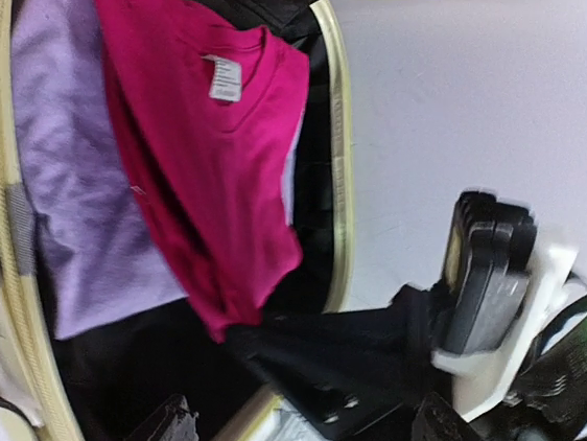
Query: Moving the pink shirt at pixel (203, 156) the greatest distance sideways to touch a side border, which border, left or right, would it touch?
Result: right
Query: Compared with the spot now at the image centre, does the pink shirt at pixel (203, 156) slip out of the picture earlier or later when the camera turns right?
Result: earlier
